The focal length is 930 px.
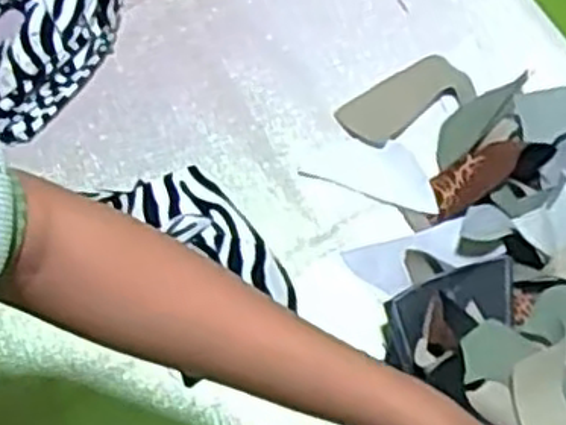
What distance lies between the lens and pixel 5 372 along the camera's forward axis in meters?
0.687

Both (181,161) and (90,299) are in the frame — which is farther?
(181,161)

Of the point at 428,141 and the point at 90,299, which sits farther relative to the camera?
the point at 428,141

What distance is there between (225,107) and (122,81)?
0.092 m

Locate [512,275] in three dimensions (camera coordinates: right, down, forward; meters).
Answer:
(0.168, 0.046, 0.706)

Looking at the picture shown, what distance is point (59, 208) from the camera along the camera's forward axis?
412 millimetres

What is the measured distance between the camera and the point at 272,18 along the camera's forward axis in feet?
2.696

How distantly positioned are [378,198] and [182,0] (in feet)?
0.820

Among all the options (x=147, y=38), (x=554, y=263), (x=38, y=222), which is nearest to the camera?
(x=38, y=222)

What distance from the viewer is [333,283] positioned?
2.418ft

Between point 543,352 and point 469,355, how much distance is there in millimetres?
48

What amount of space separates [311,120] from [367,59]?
0.276ft

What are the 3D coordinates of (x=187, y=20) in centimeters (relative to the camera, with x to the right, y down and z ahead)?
(-8.4, -16.9, 80.8)

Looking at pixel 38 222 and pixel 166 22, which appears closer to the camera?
pixel 38 222

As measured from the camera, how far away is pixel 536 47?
85.7 cm

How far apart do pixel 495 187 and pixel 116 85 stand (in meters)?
0.322

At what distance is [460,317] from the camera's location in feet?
2.214

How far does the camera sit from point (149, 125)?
77.3cm

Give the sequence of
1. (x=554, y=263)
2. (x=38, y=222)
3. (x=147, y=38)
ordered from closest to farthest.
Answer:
(x=38, y=222) < (x=554, y=263) < (x=147, y=38)

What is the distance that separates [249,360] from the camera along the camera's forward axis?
1.467 ft

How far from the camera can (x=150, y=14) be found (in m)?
0.812

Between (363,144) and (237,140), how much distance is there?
10.4 centimetres

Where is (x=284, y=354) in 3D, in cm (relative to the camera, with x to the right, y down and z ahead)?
(0.0, 6.8, 44.9)
